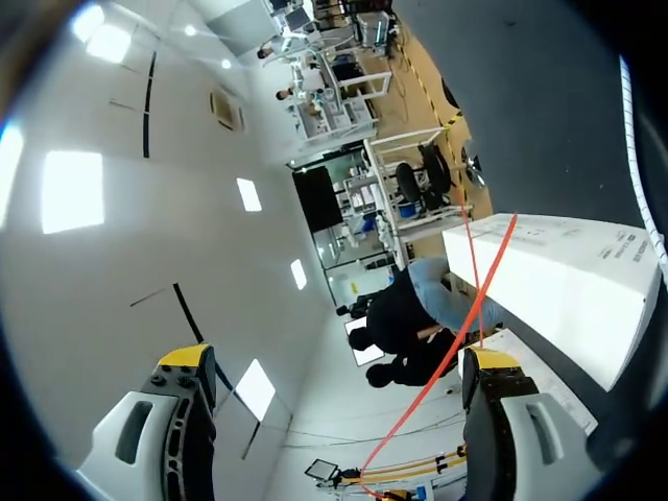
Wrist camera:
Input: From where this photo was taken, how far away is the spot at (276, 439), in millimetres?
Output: 1971 millimetres.
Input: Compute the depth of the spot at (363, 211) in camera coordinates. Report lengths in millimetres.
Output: 2010 millimetres.
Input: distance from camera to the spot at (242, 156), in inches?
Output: 136.0 inches.
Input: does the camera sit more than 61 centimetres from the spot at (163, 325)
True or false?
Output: True.
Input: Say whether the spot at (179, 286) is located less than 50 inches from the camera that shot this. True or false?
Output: False.
